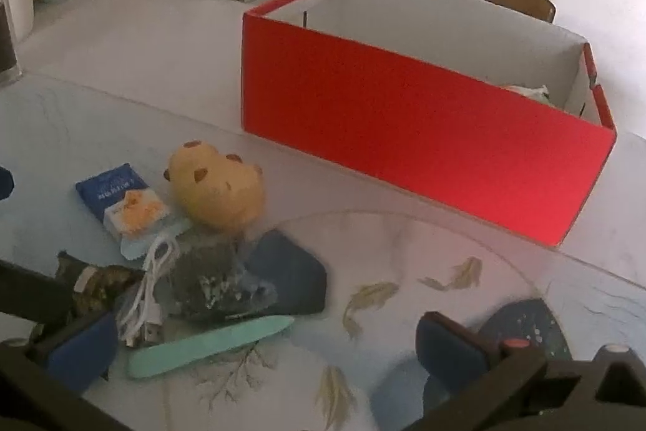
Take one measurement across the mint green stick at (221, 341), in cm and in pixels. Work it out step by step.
True span ≈ 9.5 cm
Opposite edges: (124, 368), (293, 322)
Span in pixels = sqrt((293 - 124)^2 + (368 - 322)^2) = 175 px
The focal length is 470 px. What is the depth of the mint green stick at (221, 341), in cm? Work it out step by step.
Depth = focal length * true span / span in pixels = 470 * 9.5 / 175 = 25.5 cm
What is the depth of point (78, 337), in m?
0.101
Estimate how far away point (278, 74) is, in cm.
34.1
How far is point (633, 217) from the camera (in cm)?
33.6
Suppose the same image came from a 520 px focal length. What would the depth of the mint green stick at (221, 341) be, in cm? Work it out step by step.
Depth = focal length * true span / span in pixels = 520 * 9.5 / 175 = 28.2 cm
